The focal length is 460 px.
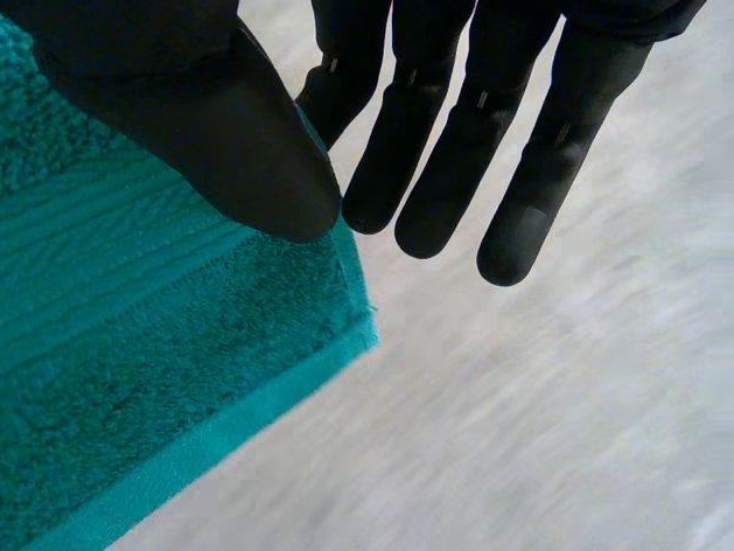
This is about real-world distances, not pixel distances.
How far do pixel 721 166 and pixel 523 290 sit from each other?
390 mm

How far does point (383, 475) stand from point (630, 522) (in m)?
0.407

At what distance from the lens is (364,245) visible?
567mm

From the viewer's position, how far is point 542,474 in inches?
25.57

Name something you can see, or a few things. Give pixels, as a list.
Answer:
- teal towel [147,378]

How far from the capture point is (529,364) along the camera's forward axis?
0.636 metres

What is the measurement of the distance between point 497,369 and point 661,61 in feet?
1.675

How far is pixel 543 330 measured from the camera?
639 mm

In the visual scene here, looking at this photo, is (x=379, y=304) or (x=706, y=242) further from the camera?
(x=706, y=242)

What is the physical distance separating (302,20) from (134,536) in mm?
623

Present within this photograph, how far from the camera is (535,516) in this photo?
0.649m

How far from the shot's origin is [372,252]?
1.871ft

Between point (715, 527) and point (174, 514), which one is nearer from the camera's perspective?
point (174, 514)

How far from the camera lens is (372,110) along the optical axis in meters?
0.561

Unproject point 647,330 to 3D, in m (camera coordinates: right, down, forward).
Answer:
(0.418, 0.083, 0.685)

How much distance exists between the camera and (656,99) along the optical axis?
66.8cm

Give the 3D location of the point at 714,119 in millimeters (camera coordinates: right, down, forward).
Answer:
(529, -237, 694)
